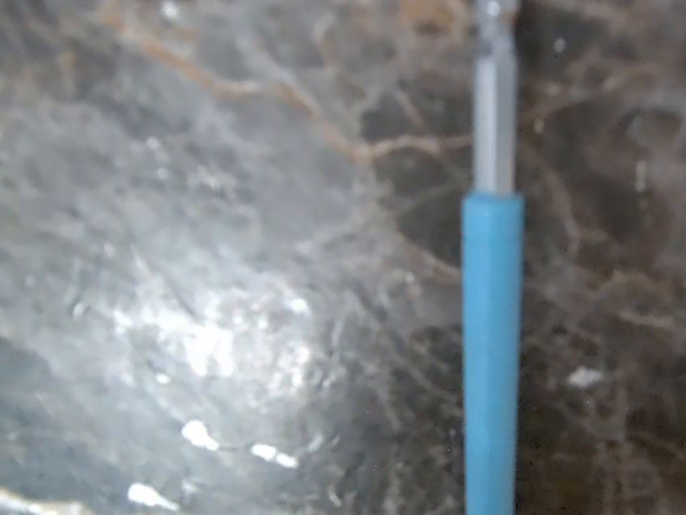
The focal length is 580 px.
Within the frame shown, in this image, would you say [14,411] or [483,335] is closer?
[483,335]

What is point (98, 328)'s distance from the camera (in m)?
0.077

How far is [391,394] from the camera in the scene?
0.232 feet

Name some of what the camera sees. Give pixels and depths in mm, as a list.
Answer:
- blue sleeve (493, 413): 64 mm

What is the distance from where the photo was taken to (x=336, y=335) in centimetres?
7.0

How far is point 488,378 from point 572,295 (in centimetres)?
1.3

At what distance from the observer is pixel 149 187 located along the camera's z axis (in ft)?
0.230

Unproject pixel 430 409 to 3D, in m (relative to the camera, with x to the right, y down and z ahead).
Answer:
(0.011, 0.018, 0.070)

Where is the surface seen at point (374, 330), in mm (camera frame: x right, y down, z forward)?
(4, 8, 69)

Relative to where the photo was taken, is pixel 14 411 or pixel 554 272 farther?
pixel 14 411

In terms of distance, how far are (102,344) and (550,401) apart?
0.179 feet

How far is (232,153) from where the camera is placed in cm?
6.7

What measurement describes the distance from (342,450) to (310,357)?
0.042 feet

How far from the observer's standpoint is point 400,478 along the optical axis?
0.074 meters

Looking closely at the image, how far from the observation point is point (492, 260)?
0.060m

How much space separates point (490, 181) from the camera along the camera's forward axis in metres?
0.059

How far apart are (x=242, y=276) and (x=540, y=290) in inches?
1.32
